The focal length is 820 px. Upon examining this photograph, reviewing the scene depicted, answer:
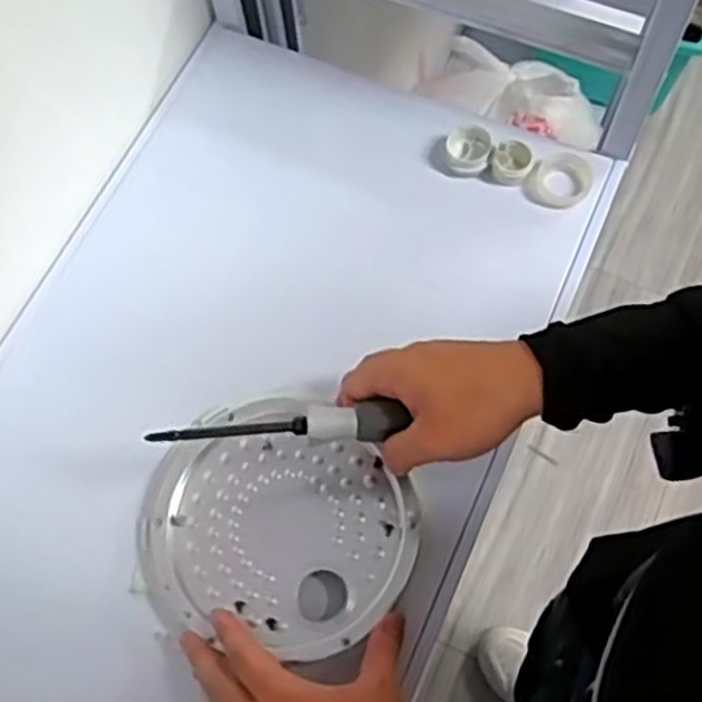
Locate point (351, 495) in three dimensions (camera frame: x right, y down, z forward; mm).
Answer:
(0, 103, 583)

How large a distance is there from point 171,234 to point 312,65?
0.679 ft

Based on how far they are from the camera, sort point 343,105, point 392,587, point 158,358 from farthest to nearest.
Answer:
point 343,105
point 158,358
point 392,587

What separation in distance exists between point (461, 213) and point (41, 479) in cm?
40.2

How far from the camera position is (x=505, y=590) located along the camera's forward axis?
1452 millimetres

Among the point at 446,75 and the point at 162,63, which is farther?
the point at 446,75

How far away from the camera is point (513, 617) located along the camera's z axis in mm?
1445

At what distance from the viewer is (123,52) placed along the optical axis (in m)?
0.71

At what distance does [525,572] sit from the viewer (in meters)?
1.47

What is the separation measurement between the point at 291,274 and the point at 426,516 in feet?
0.90

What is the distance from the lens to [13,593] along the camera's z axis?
55.6 centimetres

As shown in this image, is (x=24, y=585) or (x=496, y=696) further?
(x=496, y=696)

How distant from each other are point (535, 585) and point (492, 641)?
12.5 centimetres

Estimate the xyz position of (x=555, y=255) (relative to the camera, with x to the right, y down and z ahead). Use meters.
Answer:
(0.176, -0.083, 0.705)

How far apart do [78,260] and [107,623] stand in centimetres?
29.6

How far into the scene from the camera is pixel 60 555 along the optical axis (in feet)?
1.89

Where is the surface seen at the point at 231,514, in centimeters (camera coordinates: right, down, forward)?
(-8.5, 11.7, 58.4)

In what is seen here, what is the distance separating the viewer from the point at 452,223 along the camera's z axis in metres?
0.72

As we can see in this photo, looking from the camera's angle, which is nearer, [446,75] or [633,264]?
[446,75]

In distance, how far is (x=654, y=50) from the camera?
0.62 m

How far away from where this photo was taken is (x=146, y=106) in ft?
2.44

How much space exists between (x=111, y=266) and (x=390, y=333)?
0.830 feet

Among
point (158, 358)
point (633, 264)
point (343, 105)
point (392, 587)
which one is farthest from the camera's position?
point (633, 264)
